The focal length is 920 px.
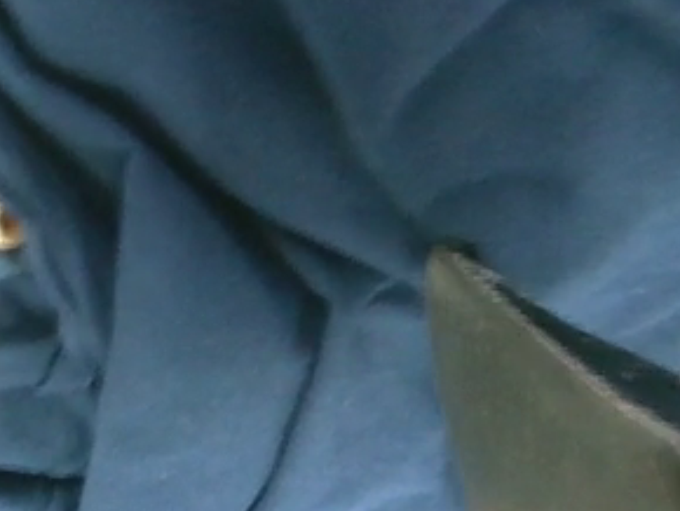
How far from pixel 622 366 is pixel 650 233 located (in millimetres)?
56

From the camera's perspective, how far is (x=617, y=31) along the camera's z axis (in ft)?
0.449

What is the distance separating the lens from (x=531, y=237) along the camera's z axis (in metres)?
0.148

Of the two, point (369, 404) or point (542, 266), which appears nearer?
point (542, 266)

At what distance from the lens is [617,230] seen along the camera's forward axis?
0.489ft

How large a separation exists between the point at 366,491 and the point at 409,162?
0.329ft

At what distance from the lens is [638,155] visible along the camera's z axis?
144 mm

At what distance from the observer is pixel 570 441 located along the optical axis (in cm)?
8.8

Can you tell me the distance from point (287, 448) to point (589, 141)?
0.289 ft

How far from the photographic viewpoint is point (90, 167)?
0.158 meters

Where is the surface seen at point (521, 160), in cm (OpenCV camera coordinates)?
(2.7, -1.4, 14.1)

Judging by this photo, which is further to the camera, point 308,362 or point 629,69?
point 308,362

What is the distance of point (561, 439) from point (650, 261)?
0.287 feet

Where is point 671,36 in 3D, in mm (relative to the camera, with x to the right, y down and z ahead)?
(48, -32, 138)

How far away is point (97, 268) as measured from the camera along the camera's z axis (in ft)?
0.538

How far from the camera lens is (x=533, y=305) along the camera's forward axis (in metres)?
0.124

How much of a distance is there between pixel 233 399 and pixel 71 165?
0.054 metres

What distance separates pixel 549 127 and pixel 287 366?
2.69 inches

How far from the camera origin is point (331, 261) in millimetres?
169

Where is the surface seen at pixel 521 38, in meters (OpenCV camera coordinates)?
(0.026, -0.031, 0.133)

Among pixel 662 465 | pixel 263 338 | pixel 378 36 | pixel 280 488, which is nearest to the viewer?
pixel 662 465

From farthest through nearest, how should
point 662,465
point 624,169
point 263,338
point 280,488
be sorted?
point 280,488 → point 263,338 → point 624,169 → point 662,465
